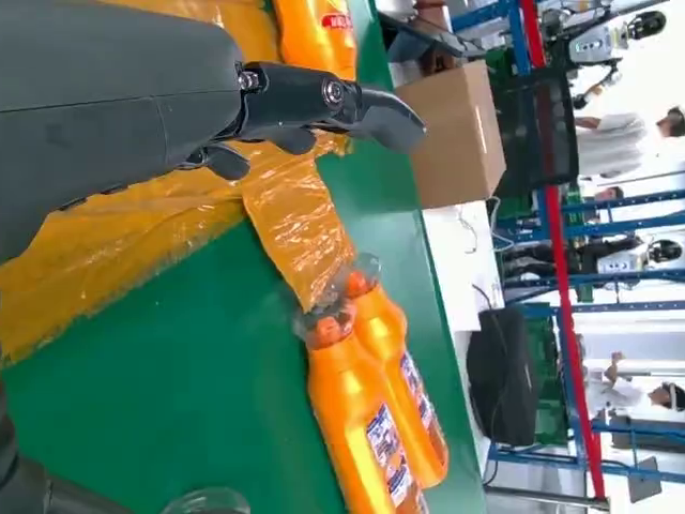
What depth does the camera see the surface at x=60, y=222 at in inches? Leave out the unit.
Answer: 9.8
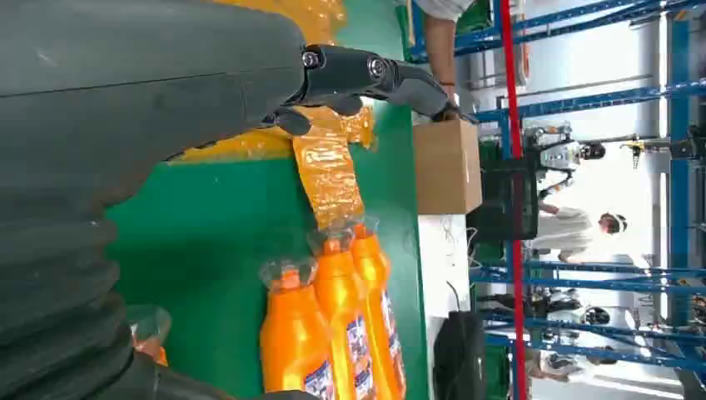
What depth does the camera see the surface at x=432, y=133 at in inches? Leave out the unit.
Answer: 31.3
